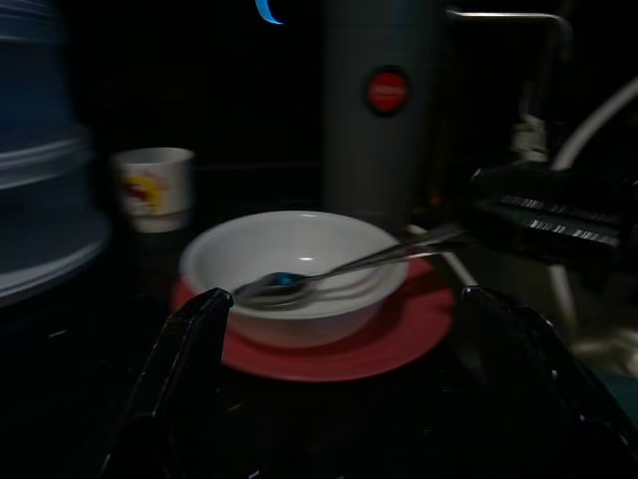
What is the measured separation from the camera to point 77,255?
360 millimetres

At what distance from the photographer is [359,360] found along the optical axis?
25.7cm

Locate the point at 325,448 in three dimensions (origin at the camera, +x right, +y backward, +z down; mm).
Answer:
(3, -215, 112)

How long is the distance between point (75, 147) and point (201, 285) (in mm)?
186

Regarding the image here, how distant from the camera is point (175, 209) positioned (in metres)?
0.440

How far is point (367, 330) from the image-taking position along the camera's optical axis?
293mm

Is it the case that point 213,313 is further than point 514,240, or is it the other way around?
point 514,240

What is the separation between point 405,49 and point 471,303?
336 mm

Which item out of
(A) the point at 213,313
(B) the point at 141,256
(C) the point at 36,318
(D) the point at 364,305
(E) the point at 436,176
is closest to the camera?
(A) the point at 213,313

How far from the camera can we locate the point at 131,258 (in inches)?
15.47

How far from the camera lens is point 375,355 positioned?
0.858 ft

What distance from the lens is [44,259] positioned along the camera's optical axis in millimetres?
350

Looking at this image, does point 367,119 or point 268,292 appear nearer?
point 268,292

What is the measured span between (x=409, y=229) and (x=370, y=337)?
228mm

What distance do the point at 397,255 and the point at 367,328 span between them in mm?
58

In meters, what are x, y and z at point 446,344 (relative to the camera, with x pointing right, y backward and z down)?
(0.091, -0.292, 0.077)

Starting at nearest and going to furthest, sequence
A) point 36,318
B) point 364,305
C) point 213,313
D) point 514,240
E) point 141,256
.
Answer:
point 213,313
point 514,240
point 364,305
point 36,318
point 141,256

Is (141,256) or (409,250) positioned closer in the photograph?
(409,250)

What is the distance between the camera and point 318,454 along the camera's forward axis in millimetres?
212

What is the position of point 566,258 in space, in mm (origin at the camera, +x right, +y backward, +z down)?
(103, -168, 9)

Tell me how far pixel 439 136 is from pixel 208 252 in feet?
1.048

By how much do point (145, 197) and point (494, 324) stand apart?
1.314 ft

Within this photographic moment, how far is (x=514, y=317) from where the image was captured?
8.6cm
